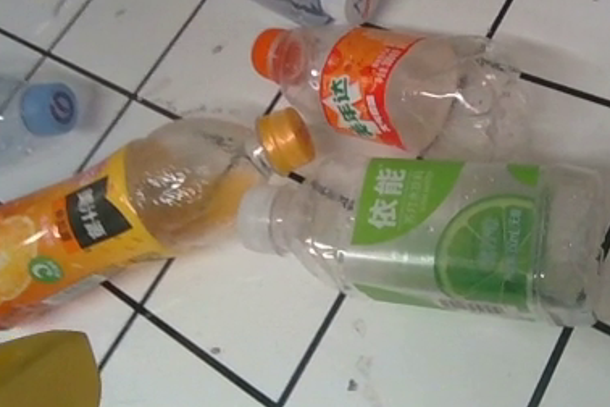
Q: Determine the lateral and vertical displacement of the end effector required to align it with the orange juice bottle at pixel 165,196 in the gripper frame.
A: Left 10.9 cm, down 9.2 cm.
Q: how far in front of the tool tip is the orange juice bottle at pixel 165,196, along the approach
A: 18.8 cm.
